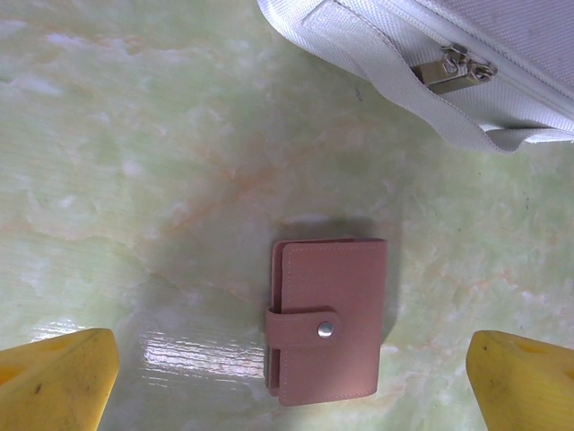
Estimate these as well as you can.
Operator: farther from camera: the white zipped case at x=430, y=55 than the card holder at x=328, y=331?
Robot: no
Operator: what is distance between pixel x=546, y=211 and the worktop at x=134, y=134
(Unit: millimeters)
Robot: It comes to 343 millimeters.
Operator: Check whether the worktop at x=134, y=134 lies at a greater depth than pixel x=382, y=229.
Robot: no
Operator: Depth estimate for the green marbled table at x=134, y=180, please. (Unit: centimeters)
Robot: Somewhere near 18.8 centimeters.
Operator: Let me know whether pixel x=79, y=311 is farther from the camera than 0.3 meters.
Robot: no
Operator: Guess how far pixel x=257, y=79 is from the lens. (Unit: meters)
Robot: Maybe 0.205 meters.
